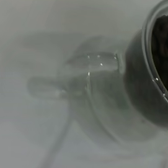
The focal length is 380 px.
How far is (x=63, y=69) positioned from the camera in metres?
0.281

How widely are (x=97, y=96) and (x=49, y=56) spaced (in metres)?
0.046

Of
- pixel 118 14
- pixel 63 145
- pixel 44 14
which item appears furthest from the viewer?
pixel 118 14

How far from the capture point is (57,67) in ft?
0.916

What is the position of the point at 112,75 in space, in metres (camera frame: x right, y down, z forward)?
(0.023, -0.007, 0.299)

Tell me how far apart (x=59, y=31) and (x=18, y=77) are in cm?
5.5

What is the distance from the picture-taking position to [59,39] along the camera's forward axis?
29.1 centimetres

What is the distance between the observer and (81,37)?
302 millimetres

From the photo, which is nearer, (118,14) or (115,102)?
(115,102)

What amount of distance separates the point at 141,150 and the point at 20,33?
0.125m

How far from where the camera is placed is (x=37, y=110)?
25.9 centimetres

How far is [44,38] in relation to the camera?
28.4 cm

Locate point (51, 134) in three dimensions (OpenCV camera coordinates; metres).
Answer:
(-0.022, 0.034, 0.257)

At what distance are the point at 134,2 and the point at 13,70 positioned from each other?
0.469 feet

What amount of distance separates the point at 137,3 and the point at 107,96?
10.8 cm

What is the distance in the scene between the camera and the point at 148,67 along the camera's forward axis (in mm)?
224

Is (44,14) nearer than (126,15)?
Yes

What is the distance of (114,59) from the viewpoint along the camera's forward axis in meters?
0.309

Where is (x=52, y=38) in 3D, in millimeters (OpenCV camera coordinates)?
(-23, -34, 288)

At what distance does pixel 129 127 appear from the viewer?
28.9 centimetres

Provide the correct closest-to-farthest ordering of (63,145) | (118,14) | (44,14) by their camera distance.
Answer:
(63,145)
(44,14)
(118,14)
